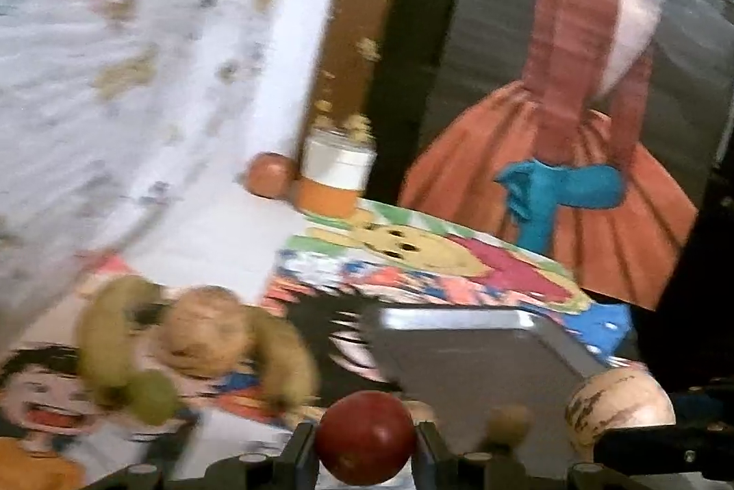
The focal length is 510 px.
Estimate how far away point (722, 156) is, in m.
0.809
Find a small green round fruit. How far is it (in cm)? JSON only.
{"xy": [150, 396], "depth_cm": 23.3}
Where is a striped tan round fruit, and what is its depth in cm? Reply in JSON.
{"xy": [204, 332], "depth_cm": 26.6}
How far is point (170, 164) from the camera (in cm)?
38.1
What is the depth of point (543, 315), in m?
0.462
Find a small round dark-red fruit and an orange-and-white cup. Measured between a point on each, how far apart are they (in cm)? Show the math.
Small round dark-red fruit: pixel (365, 438), depth ~ 13.8 cm
Orange-and-white cup: pixel (335, 175), depth ~ 59.5 cm
Offset across the image ~ 20.3 cm
Depth offset = 59.5 - 13.8 = 45.7 cm
Distance = sqrt(offset across the image**2 + depth offset**2) = sqrt(20.3**2 + 45.7**2) = 50.0 cm
